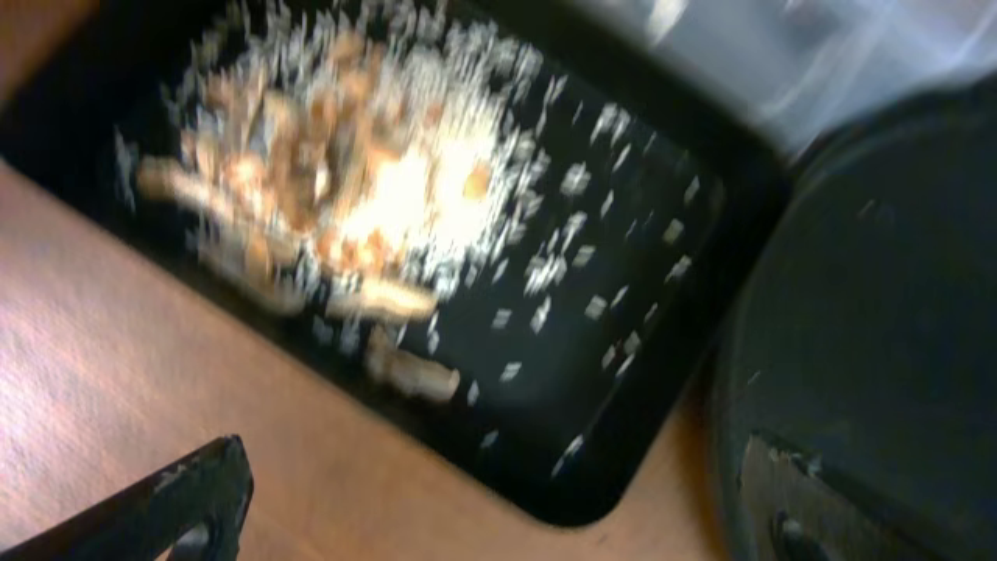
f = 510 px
sideways and up-down TCP shift to the shallow black tray at (91, 92) (centimeters)	left: 17.0, then up: 5.1
camera-to-shallow black tray at (91, 92) distance (centimeters)	20.8
